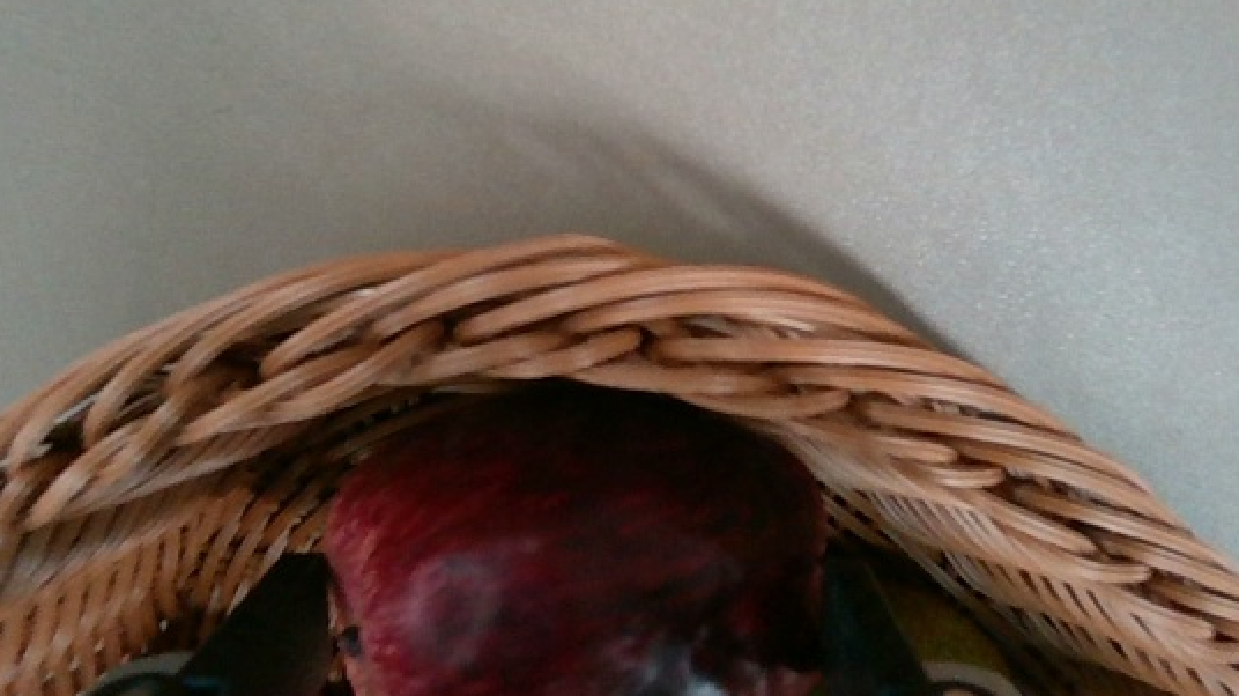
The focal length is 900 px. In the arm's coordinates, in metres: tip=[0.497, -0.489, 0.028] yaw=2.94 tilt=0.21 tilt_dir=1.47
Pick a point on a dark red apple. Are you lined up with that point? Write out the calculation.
Dark red apple: pixel (576, 602)
Where the gripper would land: (578, 512)
Gap right in the picture ≈ 0.002 m
Gap up in the picture ≈ 0.028 m, ignoring height (the point only appears below the landing spot because of the viewpoint)
Picture right, in the arm's axes = (cos(yaw), sin(yaw)) = (cos(2.94), sin(2.94)) = (-0.980, 0.200)
Picture up, in the arm's axes = (-sin(yaw), cos(yaw)) = (-0.200, -0.980)
Move = gap right × picture right + gap up × picture up = 0.002 × (-0.980, 0.200) + 0.028 × (-0.200, -0.980) = (-0.008, -0.027) m
Target = tip + move = (0.497, -0.489) + (-0.008, -0.027) = (0.489, -0.516) m
Length of the move = √((-0.008)² + (-0.027)²) = 0.028 m
Lined up (within 0.02 m)? 0.028 ≥ 0.02, so no
